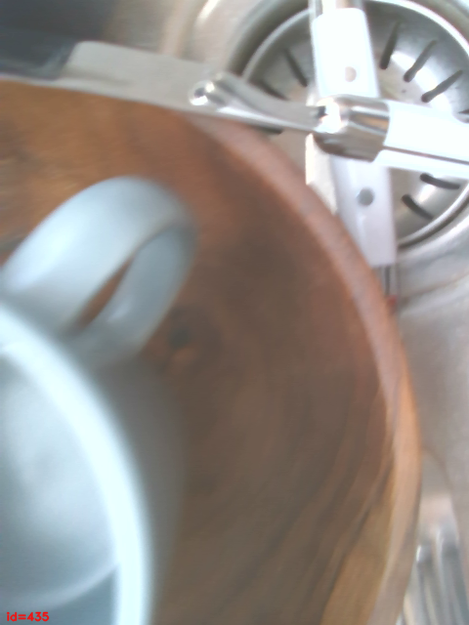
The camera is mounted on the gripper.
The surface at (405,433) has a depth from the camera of 12.3 cm.
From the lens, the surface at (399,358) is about 12.3 cm away.
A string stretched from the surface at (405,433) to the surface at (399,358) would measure 1.5 cm.
